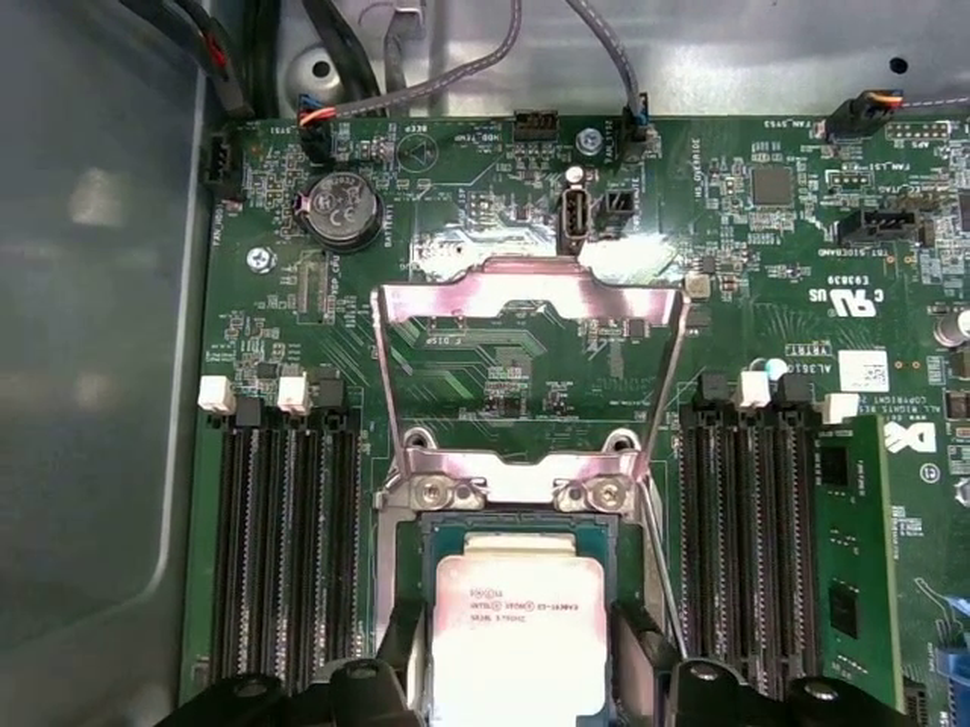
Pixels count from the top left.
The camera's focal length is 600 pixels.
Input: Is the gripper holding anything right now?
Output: It doesn't appear to be holding anything; its black fingers are spread apart on either side of the processor.
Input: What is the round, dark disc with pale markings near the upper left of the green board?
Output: It is a coin cell battery.
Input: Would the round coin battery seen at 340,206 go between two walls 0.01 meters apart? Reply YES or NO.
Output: NO
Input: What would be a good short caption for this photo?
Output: Robot gripper over an open computer motherboard
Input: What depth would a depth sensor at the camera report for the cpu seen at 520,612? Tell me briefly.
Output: 0.150 meters, roughly.
